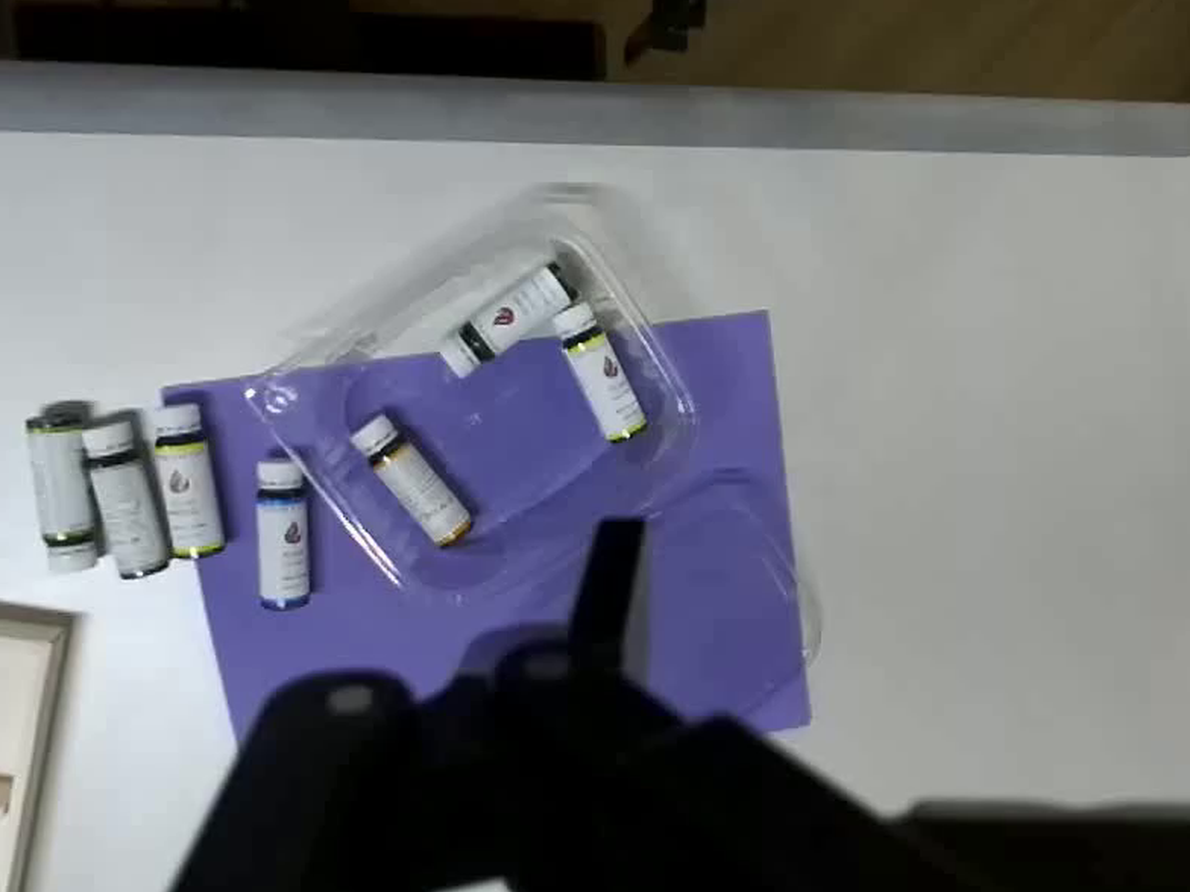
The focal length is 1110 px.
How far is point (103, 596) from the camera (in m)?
0.585
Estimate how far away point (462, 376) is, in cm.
61.5
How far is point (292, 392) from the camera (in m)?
0.595
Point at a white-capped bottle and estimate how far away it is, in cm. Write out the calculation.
Pixel: (416, 484)
Edge pixels: (364, 424), (460, 537)
Size in the image = sqrt((460 - 364)^2 + (537 - 424)^2) = 148 px
Real size ≈ 7.8 cm
Distance from the camera = focal length * real size / size in the image = 1110 * 7.8 / 148 = 58.5 cm
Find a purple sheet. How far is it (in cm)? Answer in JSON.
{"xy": [727, 643], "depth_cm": 67.6}
